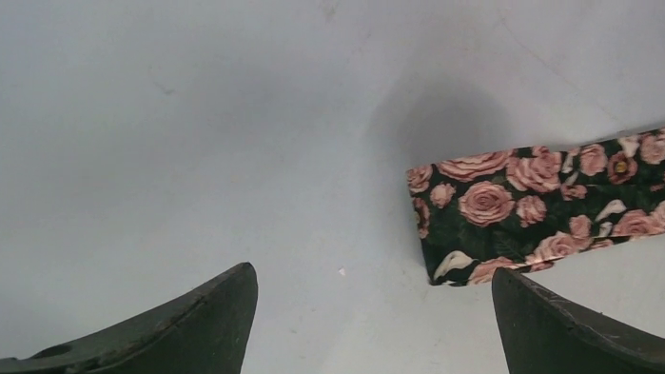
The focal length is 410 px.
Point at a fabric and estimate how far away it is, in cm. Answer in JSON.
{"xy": [521, 206], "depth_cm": 19.0}
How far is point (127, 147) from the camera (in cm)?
19.1
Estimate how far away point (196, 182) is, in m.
0.201
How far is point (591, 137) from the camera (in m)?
0.269
